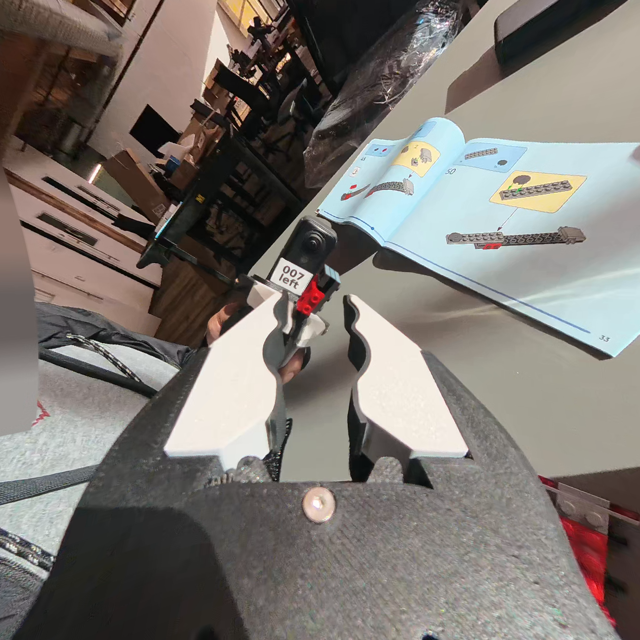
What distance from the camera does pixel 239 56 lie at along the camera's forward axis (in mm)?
3143

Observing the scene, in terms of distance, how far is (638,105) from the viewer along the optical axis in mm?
178

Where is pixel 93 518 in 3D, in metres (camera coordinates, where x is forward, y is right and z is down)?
(0.051, -0.043, 0.038)

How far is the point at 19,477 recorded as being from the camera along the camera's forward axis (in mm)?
172

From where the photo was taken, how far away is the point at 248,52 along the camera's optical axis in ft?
9.968

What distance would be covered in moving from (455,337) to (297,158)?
128.03 inches

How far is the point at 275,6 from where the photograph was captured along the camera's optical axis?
445.8 cm

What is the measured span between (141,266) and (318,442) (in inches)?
76.15

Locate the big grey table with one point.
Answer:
(433, 346)

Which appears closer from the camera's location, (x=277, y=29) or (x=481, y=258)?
(x=481, y=258)

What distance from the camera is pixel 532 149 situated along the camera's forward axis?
21.5 cm

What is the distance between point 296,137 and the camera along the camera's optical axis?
125.44 inches

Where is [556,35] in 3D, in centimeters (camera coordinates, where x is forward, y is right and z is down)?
(24.9, 21.9, -26.4)

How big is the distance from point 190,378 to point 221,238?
145.43 inches

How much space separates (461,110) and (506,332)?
269mm

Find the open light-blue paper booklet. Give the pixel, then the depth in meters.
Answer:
[485,221], 0.216 meters

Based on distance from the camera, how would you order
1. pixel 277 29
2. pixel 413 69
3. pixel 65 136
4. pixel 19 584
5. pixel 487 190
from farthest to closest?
pixel 65 136
pixel 277 29
pixel 413 69
pixel 487 190
pixel 19 584

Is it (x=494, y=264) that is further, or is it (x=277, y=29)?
(x=277, y=29)

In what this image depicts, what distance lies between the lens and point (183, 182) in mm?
2094
